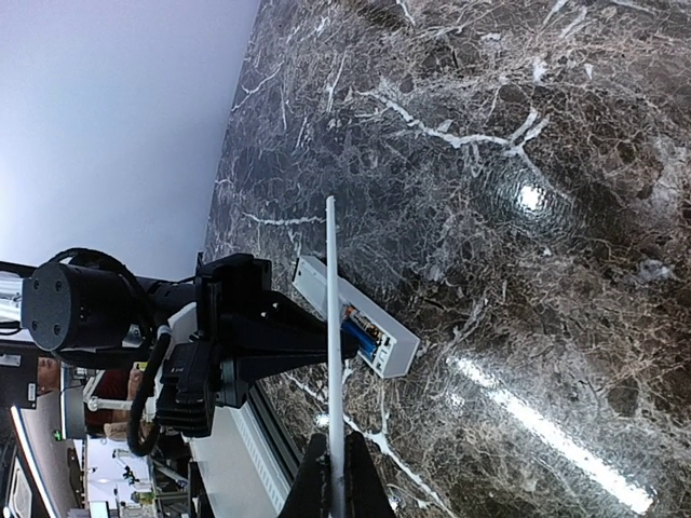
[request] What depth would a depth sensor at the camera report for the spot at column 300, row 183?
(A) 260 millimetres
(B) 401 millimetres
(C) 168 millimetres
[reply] (B) 401 millimetres
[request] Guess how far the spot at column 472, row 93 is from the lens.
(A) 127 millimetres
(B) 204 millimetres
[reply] (B) 204 millimetres
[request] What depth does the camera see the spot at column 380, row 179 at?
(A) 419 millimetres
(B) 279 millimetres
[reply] (B) 279 millimetres
